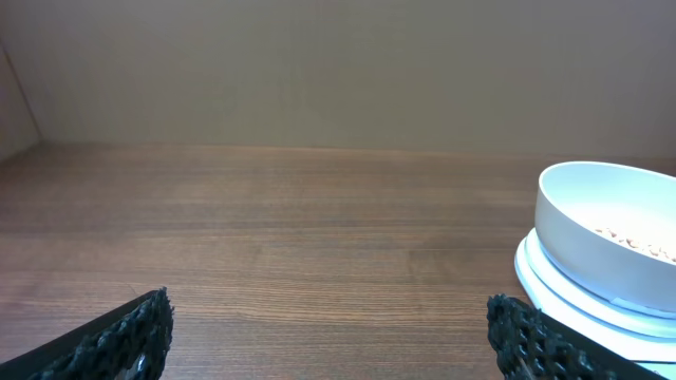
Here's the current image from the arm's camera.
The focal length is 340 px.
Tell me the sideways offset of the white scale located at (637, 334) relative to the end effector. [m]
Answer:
From here, 0.229m to the right.
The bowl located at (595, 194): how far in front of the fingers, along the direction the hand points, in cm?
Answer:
I'd say 24.4cm.
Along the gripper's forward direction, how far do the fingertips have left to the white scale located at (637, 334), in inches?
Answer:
Around 4.5in forward.
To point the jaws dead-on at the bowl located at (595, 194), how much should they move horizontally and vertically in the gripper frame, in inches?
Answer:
The in-plane displacement from the gripper axis to the bowl located at (595, 194) amounts to 10.4in to the right and 3.4in down.
